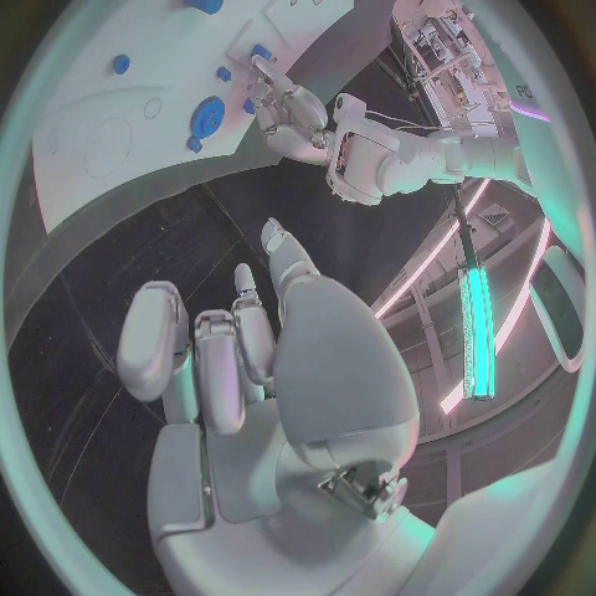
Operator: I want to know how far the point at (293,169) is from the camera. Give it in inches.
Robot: 36.3 in
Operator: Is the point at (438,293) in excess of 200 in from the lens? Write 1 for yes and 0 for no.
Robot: 0
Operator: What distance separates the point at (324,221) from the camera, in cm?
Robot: 107.6 cm
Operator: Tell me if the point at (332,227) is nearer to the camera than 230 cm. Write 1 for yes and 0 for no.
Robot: 1
